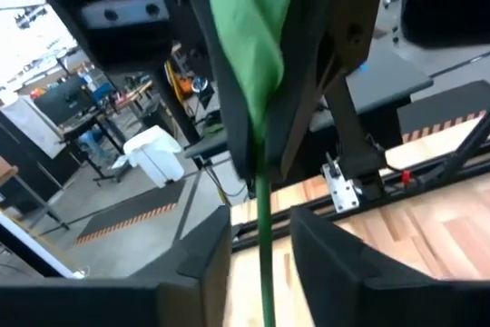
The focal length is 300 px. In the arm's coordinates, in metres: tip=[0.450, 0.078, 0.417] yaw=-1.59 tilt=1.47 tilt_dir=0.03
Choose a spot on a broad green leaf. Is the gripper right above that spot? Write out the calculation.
Broad green leaf: at (255, 54)
Going straight down, the gripper lands: below the picture
Offset right in the picture ≈ 0.023 m
Offset up in the picture ≈ -0.014 m (as if seen from straight overhead; perspective puts the point's pixel above the landing spot)
Picture right, in the arm's axes = (cos(yaw), sin(yaw)) = (cos(-1.59), sin(-1.59)) = (-0.019, -1.000)
Picture up, in the arm's axes = (-sin(yaw), cos(yaw)) = (1.000, -0.019)
Move = offset right × picture right + offset up × picture up = 0.023 × (-0.019, -1.000) + (-0.014) × (1.000, -0.019) = (-0.014, -0.023) m
New position = tip + move = (0.450, 0.078) + (-0.014, -0.023) = (0.436, 0.055) m
Distance to move = √((-0.014)² + (-0.023)²) = 0.027 m
Lined up (within 0.02 m)? 0.027 ≥ 0.02, so no
